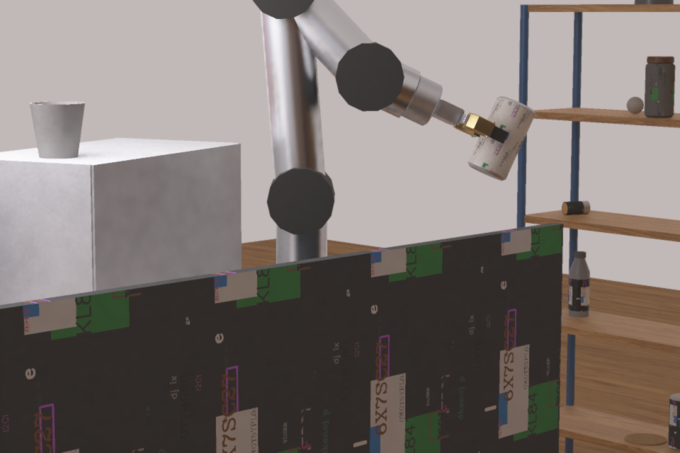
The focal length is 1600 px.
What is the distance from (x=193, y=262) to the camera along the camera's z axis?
8.351ft

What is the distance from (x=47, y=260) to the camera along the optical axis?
2.336 meters

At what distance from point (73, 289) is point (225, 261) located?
0.373 m

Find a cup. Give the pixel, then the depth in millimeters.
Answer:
(57, 128), 2360 millimeters

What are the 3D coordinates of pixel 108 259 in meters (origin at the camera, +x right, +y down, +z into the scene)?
(-0.339, 0.048, 2.330)

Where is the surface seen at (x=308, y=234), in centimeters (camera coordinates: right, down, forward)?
(-5.0, 1.3, 252.4)

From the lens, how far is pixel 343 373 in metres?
2.174

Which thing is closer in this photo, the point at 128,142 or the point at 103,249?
the point at 103,249

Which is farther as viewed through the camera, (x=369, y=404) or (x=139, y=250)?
(x=139, y=250)

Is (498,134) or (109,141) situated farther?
(109,141)

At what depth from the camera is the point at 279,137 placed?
8.242 feet

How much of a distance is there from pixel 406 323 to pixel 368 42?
19.15 inches

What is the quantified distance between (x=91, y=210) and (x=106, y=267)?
91 mm

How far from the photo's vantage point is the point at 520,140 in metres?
2.525

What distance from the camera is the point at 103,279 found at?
2324mm

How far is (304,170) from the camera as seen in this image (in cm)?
249.2

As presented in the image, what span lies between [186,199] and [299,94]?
9.58 inches

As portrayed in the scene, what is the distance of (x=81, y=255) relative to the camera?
2.307 meters
